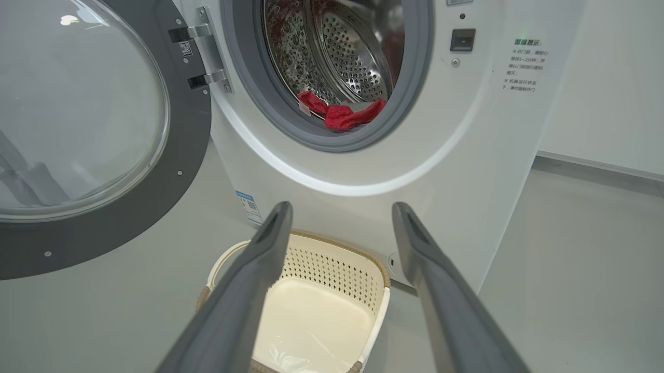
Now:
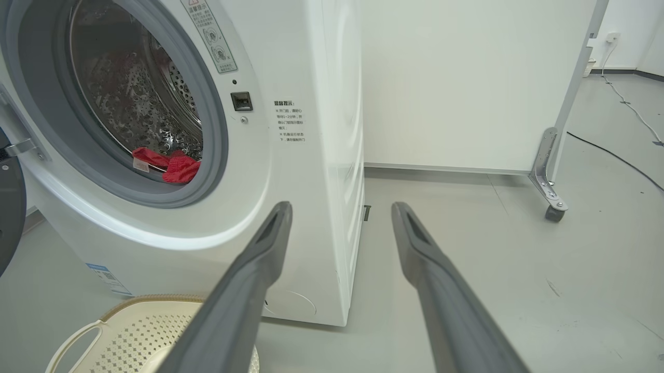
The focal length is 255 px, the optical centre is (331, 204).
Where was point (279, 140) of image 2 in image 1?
[500, 87]
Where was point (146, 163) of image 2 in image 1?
[308, 108]
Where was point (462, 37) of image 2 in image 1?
out of view
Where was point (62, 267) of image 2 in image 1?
[204, 193]
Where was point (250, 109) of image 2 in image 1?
[469, 49]
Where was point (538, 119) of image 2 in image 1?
out of view
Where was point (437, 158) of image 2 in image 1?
[599, 149]
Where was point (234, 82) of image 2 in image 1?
[462, 16]
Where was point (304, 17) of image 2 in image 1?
out of view
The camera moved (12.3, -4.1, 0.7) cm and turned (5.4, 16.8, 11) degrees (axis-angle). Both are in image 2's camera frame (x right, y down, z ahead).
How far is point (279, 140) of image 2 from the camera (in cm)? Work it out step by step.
Match in image 1: (500, 87)
Lens distortion: small
With the camera's turn undone = (500, 87) rotated by (-5.4, -16.8, -11) degrees = (386, 108)
Parallax in x = 386 - 279 = 107 px
Pixels from centre = 386 - 331 = 55 px
Depth = (focal length · move right - pixels from centre · move ahead) / parallax = (255 · 12.3 - 55 · 0.7) / 107 = (3136.5 - 38.5) / 107 = 3098 / 107 = 29.0 cm
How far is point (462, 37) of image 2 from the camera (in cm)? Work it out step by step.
Match in image 1: out of view, so can't triangulate
Depth by eye ≈ 64.4 cm
